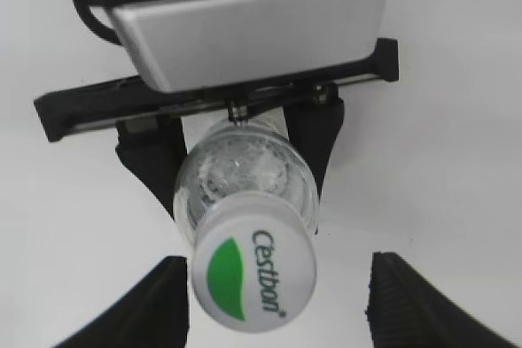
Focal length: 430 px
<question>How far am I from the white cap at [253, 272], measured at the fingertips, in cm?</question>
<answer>1.8</answer>
